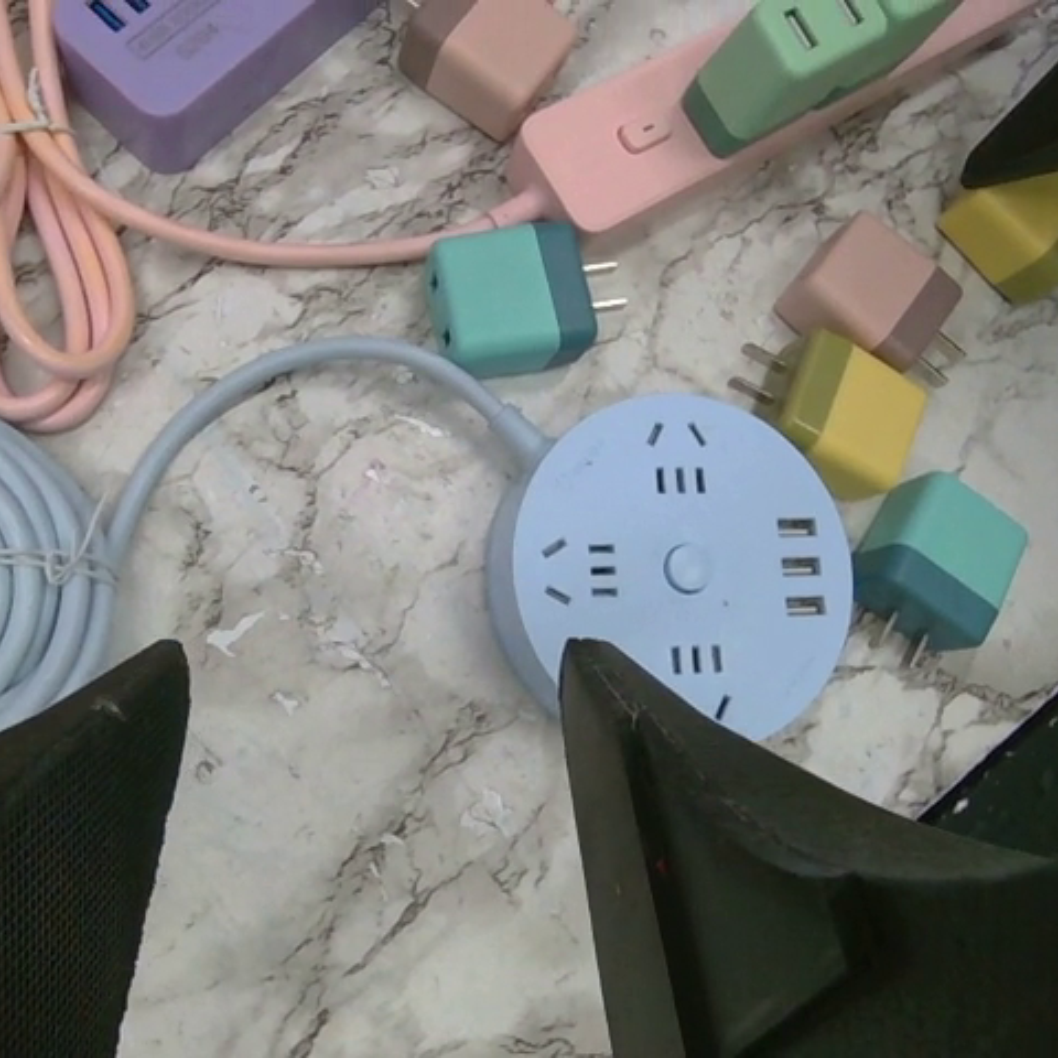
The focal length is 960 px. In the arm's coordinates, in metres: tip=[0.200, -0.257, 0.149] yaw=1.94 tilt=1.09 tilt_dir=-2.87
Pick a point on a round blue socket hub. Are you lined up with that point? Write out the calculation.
Round blue socket hub: pixel (668, 538)
Where the gripper would land if lowered vertically: (306, 696)
Error right in the picture ≈ 0.103 m
Error up in the picture ≈ 0.045 m
Picture right, in the arm's axes = (cos(yaw), sin(yaw)) = (cos(1.94), sin(1.94)) = (-0.361, 0.933)
Picture up, in the arm's axes = (-sin(yaw), cos(yaw)) = (-0.933, -0.361)
Move = error right × picture right + error up × picture up = 0.103 × (-0.361, 0.933) + 0.045 × (-0.933, -0.361) = (-0.079, 0.080) m
Goal = tip + move = (0.200, -0.257) + (-0.079, 0.080) = (0.121, -0.177) m
Length of the move = √((-0.079)² + 0.080²) = 0.112 m
Lined up (within 0.02 m)? 0.112 ≥ 0.02, so no
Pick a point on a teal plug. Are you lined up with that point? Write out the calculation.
Teal plug: pixel (940, 549)
Where the gripper would land if lowered vertically: (306, 696)
Error right in the picture ≈ 0.196 m
Error up in the picture ≈ 0.044 m
Picture right, in the arm's axes = (cos(yaw), sin(yaw)) = (cos(1.94), sin(1.94)) = (-0.361, 0.933)
Picture up, in the arm's axes = (-sin(yaw), cos(yaw)) = (-0.933, -0.361)
Move = error right × picture right + error up × picture up = 0.196 × (-0.361, 0.933) + 0.044 × (-0.933, -0.361) = (-0.112, 0.167) m
Goal = tip + move = (0.200, -0.257) + (-0.112, 0.167) = (0.088, -0.090) m
Length of the move = √((-0.112)² + 0.167²) = 0.201 m
Lined up (within 0.02 m)? 0.201 ≥ 0.02, so no
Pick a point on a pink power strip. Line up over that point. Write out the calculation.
Pink power strip: pixel (609, 155)
Where the gripper would land if lowered vertically: (306, 696)
Error right in the picture ≈ 0.091 m
Error up in the picture ≈ 0.168 m
Picture right, in the arm's axes = (cos(yaw), sin(yaw)) = (cos(1.94), sin(1.94)) = (-0.361, 0.933)
Picture up, in the arm's axes = (-sin(yaw), cos(yaw)) = (-0.933, -0.361)
Move = error right × picture right + error up × picture up = 0.091 × (-0.361, 0.933) + 0.168 × (-0.933, -0.361) = (-0.190, 0.024) m
Goal = tip + move = (0.200, -0.257) + (-0.190, 0.024) = (0.010, -0.233) m
Length of the move = √((-0.190)² + 0.024²) = 0.192 m
Lined up already (within 0.02 m)? 0.192 ≥ 0.02, so no
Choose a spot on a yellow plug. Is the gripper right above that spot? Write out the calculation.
Yellow plug: pixel (849, 406)
Where the gripper would land if lowered vertically: (306, 696)
Error right in the picture ≈ 0.169 m
Error up in the picture ≈ 0.089 m
Picture right, in the arm's axes = (cos(yaw), sin(yaw)) = (cos(1.94), sin(1.94)) = (-0.361, 0.933)
Picture up, in the arm's axes = (-sin(yaw), cos(yaw)) = (-0.933, -0.361)
Move = error right × picture right + error up × picture up = 0.169 × (-0.361, 0.933) + 0.089 × (-0.933, -0.361) = (-0.144, 0.126) m
Goal = tip + move = (0.200, -0.257) + (-0.144, 0.126) = (0.056, -0.131) m
Length of the move = √((-0.144)² + 0.126²) = 0.191 m
Lined up (within 0.02 m)? 0.191 ≥ 0.02, so no
